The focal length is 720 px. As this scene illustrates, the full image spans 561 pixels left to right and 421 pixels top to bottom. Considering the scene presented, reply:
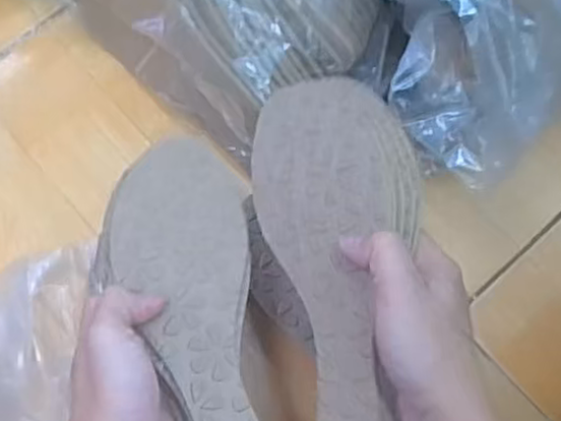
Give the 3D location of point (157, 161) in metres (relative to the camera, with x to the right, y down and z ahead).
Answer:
(-0.076, -0.030, 0.449)

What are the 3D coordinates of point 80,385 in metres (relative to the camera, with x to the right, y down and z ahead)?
(-0.100, 0.088, 0.360)

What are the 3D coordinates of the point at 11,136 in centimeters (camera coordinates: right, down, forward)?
(-21.4, -5.8, 58.2)

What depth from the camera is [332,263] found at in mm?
400

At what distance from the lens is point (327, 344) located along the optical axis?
39.1cm

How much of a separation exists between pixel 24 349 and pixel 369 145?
28.4 centimetres

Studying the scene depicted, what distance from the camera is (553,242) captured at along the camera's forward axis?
1.880 ft

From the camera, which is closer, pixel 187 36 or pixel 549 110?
pixel 549 110

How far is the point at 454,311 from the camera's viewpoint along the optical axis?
36.6 cm

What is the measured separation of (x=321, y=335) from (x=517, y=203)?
0.859 ft

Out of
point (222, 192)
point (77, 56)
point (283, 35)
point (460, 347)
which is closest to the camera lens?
point (460, 347)

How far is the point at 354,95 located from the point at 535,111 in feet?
0.338

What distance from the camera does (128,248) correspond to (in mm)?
424

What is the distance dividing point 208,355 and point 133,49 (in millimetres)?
281

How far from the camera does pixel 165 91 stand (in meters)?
0.583

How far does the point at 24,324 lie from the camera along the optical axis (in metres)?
0.512

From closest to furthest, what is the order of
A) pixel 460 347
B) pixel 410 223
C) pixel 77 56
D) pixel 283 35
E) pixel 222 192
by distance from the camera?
pixel 460 347
pixel 410 223
pixel 222 192
pixel 283 35
pixel 77 56

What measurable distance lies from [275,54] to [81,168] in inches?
7.23

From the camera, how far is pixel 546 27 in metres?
0.360

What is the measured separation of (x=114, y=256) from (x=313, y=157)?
0.425 ft

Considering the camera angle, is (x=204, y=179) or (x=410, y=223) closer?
(x=410, y=223)

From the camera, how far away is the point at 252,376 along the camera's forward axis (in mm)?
532

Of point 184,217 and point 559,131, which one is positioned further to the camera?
point 559,131
